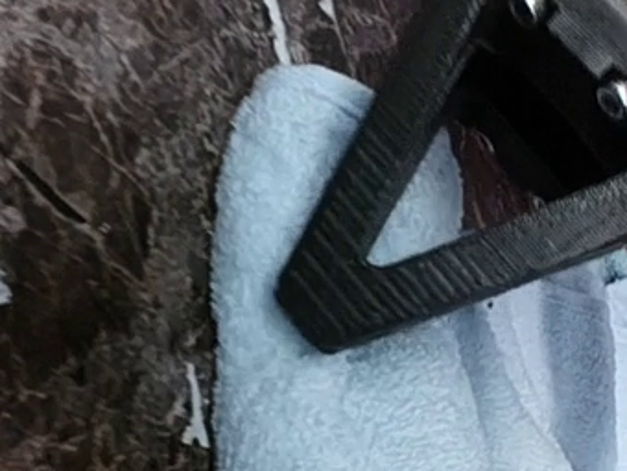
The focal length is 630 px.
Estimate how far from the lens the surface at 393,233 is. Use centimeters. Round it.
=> 11 cm or so.
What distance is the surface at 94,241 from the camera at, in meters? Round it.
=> Somewhere near 0.11 m.
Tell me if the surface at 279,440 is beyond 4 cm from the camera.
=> Yes
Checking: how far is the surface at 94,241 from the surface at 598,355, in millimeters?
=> That's roughly 171 mm.
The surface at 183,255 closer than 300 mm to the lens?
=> Yes
